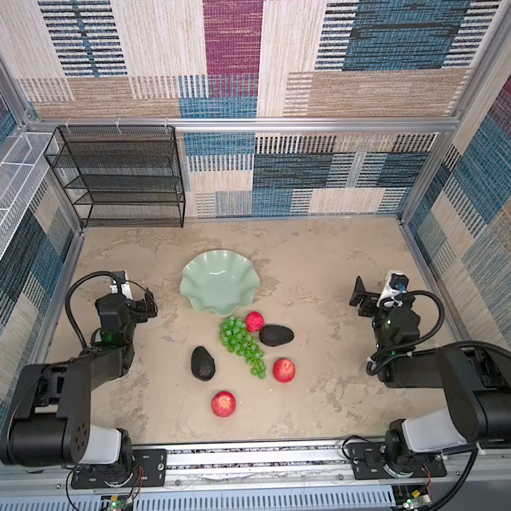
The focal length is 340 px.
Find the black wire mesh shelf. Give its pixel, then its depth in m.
(113, 175), 1.126 m
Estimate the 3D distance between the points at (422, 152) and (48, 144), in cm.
109.1
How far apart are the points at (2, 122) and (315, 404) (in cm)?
106.2
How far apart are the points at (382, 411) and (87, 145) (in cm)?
108.8
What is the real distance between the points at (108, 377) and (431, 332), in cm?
61.8
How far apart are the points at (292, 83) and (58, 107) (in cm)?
63.5
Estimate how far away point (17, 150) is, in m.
0.89
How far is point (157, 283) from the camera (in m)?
1.06
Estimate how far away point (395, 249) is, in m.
1.15
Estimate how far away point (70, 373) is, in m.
0.47
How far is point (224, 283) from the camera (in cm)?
105.8
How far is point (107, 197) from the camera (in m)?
1.19
